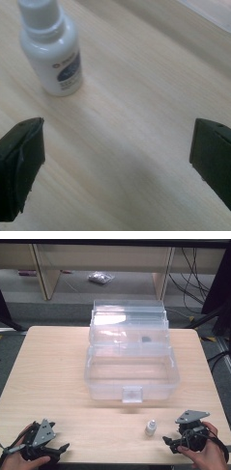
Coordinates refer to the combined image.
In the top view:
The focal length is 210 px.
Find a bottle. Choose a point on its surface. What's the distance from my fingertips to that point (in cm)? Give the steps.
Where the fingertips would meet: at (114, 127), depth: about 11.2 cm
Bottle: at (53, 53), depth: about 10.3 cm
Ahead = object depth - fingertip depth = 10.3 - 11.2 = -0.9 cm
Right of the fingertips: about -3.1 cm
Down from the fingertips: about -3.7 cm
Total distance = sqrt(ahead^2 + right^2 + down^2) = sqrt((-0.9)^2 + (-3.1)^2 + (-3.7)^2) = 4.9 cm
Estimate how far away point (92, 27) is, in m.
0.167
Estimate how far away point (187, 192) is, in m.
0.131
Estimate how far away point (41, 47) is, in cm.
10.0
